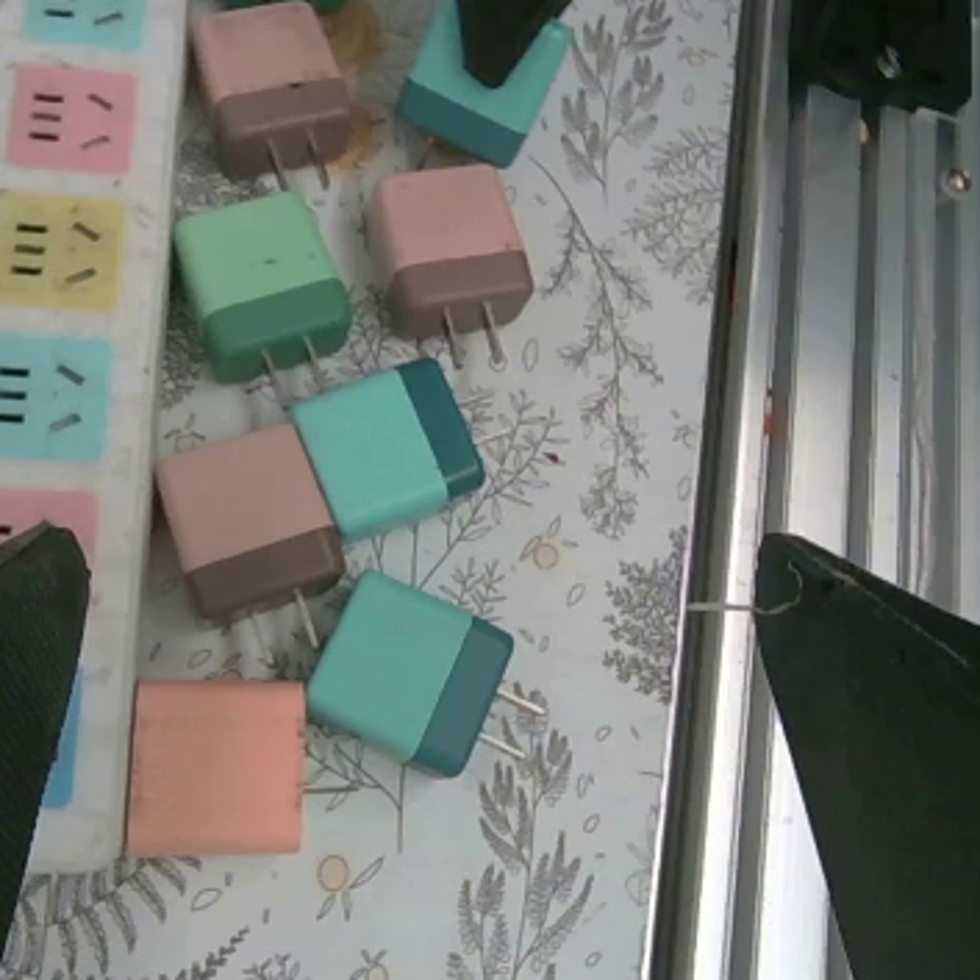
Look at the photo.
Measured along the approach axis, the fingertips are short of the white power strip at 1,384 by 10 cm.
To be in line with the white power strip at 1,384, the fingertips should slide 11 cm left.
